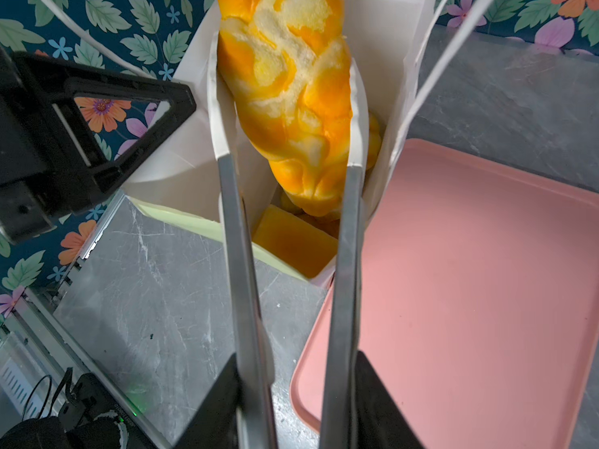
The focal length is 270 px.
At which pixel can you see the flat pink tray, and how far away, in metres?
(478, 290), 0.336 metres

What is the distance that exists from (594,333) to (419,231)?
196 mm

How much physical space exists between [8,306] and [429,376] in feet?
2.329

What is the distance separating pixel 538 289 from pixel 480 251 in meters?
0.069

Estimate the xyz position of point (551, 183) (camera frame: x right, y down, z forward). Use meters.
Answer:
(0.311, -0.048, 0.337)

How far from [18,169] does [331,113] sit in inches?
4.98

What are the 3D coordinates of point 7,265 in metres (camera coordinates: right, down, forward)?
(-0.512, 0.067, 0.476)

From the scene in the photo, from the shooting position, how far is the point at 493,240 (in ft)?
1.127

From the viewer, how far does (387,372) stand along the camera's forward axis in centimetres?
33.9

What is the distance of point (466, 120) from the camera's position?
0.390 metres

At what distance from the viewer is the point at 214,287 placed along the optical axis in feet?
1.395

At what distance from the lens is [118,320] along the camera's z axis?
1.486ft

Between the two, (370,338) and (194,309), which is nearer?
(370,338)

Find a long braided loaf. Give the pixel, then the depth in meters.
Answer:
(288, 93), 0.129 meters

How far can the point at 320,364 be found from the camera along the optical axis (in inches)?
14.12

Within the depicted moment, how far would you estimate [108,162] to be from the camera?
134 millimetres

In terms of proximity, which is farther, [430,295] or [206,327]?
[206,327]

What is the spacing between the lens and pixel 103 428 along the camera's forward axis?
1.241ft

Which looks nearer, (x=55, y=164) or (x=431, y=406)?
(x=55, y=164)
